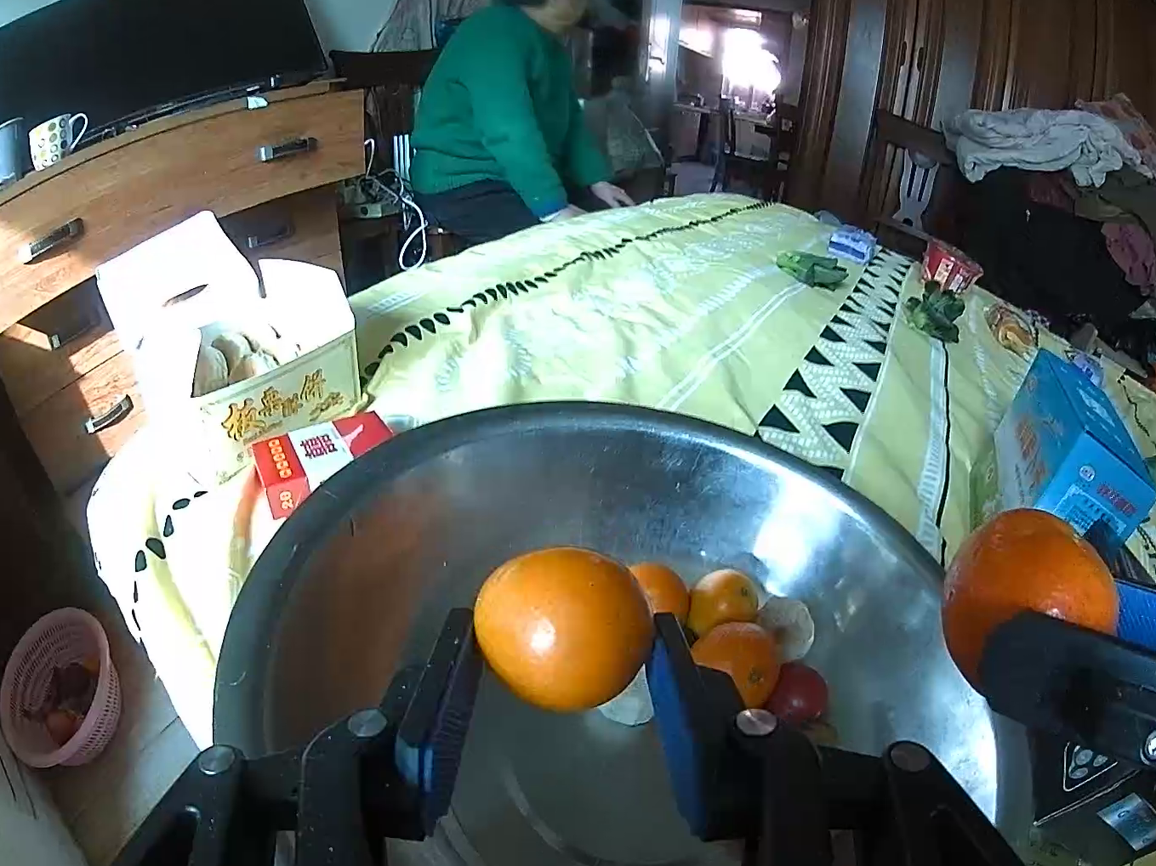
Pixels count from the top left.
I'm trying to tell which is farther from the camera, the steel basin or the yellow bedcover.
The yellow bedcover.

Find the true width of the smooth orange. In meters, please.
0.034m.

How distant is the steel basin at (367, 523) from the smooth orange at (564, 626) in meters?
0.118m.

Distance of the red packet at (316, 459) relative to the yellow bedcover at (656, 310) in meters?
0.387m.

